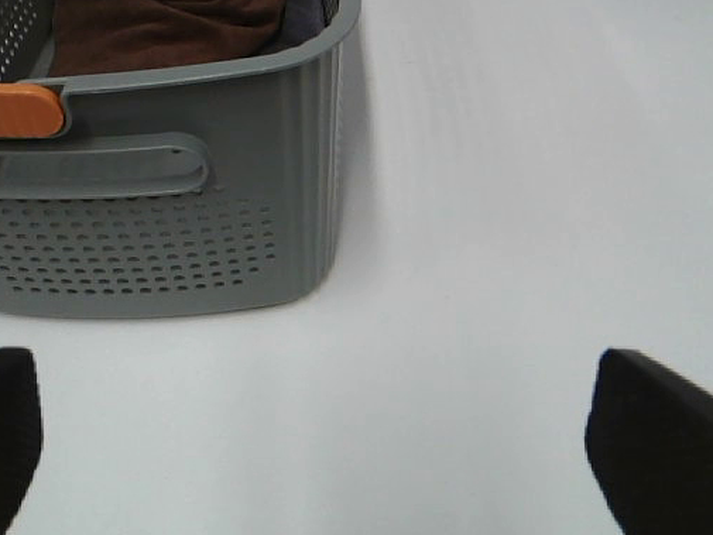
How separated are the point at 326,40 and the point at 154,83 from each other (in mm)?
64

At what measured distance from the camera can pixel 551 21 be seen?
0.544m

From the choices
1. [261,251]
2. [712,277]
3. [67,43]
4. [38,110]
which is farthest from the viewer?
[67,43]

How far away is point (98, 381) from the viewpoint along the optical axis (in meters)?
0.368

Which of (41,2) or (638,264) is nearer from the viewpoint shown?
(638,264)

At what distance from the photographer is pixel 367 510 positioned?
1.095 ft

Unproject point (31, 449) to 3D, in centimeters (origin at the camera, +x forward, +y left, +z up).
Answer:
(11.7, 5.4, -3.0)

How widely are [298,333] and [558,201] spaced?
0.598ft

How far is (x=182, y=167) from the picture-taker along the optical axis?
1.037 ft

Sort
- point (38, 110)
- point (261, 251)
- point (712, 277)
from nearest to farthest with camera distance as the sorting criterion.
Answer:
point (38, 110)
point (261, 251)
point (712, 277)

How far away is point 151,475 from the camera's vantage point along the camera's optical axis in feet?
1.120

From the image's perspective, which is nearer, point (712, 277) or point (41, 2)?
point (712, 277)

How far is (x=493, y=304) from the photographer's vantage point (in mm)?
395

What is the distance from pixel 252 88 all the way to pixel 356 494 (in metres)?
0.197

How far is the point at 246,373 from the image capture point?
37.1cm

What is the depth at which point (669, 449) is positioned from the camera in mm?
103

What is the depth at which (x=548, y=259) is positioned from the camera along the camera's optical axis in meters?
0.412

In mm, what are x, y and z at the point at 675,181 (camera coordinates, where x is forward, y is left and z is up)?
(448, -199, 55)

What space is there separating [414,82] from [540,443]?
268 millimetres

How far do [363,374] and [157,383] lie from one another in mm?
108

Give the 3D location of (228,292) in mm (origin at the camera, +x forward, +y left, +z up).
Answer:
(368, 68, -13)

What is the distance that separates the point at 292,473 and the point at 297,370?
5.3 cm
